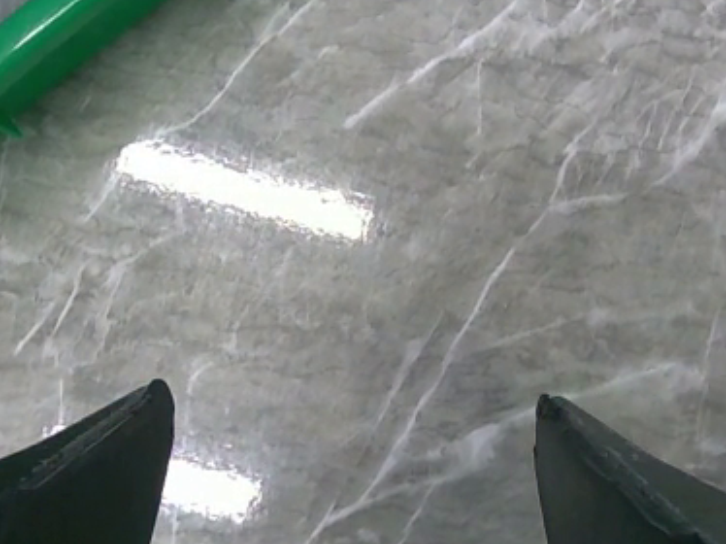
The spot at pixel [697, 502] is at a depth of 8.8 centimetres.
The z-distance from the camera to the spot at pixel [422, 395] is 28.7 centimetres.
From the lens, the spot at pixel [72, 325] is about 28.5 centimetres away.
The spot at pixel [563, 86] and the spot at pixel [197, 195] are 14.4 centimetres apart.
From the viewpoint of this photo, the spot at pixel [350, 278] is 28.7 centimetres away.
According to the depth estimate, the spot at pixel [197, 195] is 28.7 centimetres from the camera.
